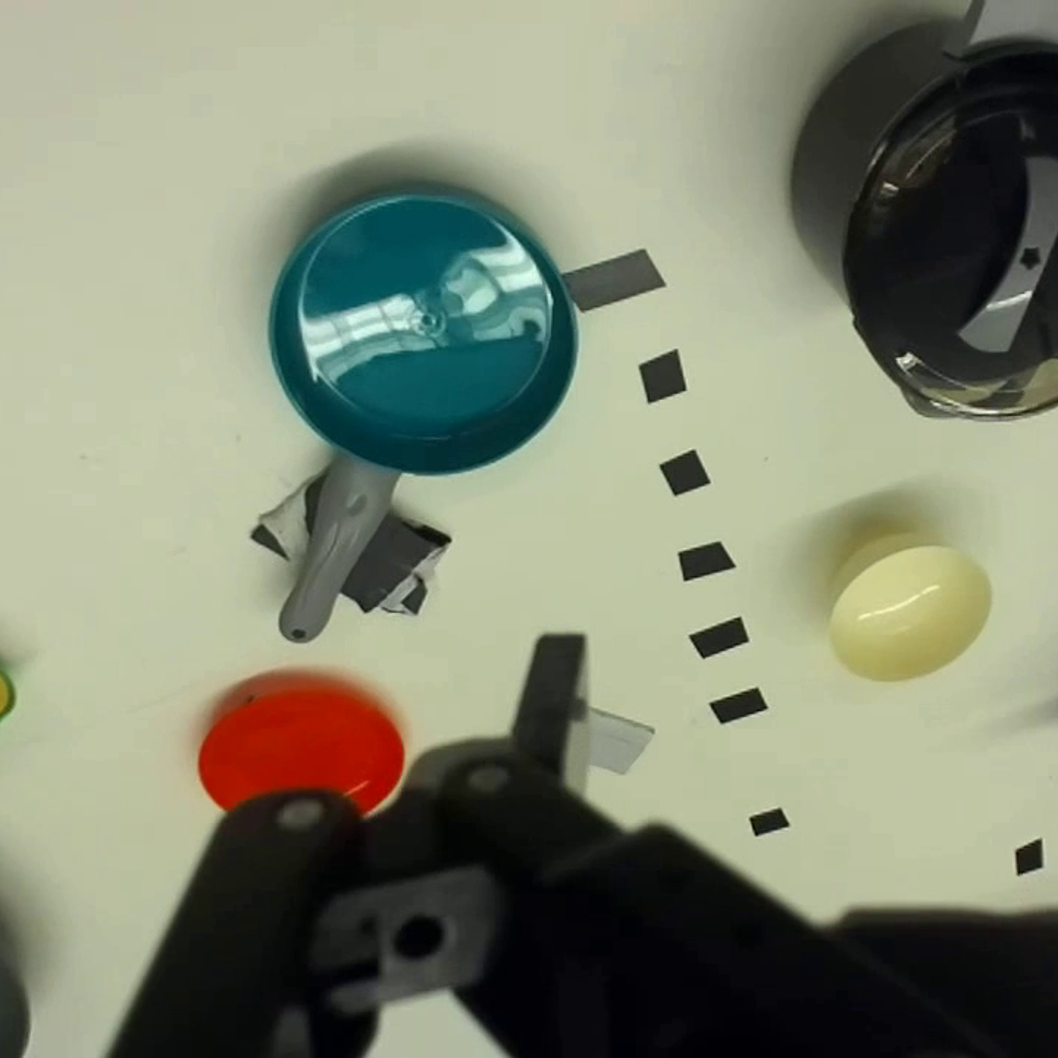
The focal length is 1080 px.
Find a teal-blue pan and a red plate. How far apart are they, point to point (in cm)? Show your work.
Teal-blue pan: pixel (425, 329), depth ≈ 42.4 cm
Red plate: pixel (300, 741), depth ≈ 51.7 cm
Gap across the image ≈ 19.7 cm
Depth gap = 51.7 - 42.4 = 9.3 cm
Total distance = √(gap across the image² + depth gap²) = √(19.7² + 9.3²) = 21.8 cm
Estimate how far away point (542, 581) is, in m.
0.506
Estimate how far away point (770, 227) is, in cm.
43.1
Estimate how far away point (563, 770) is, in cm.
12.5
